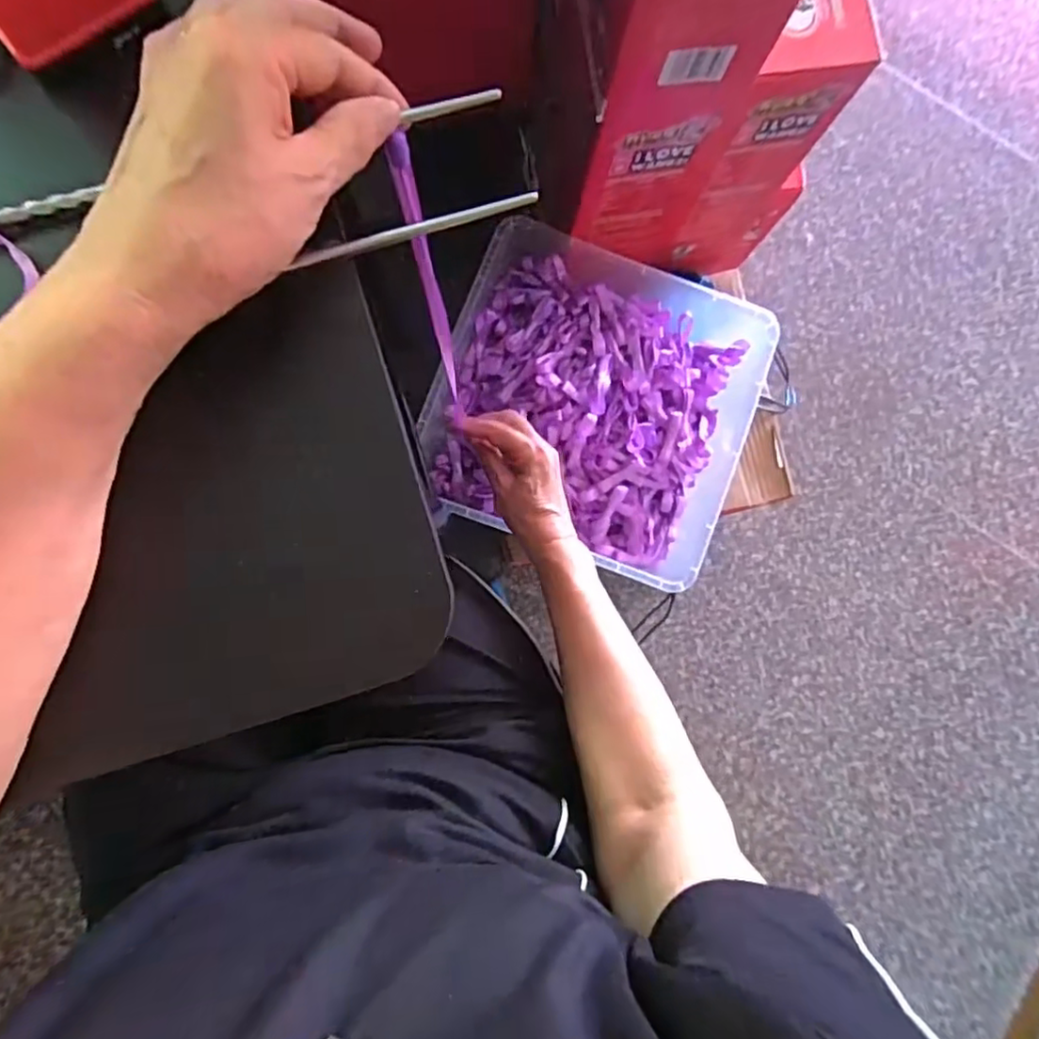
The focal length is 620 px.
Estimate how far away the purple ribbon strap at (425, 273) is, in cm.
37.5
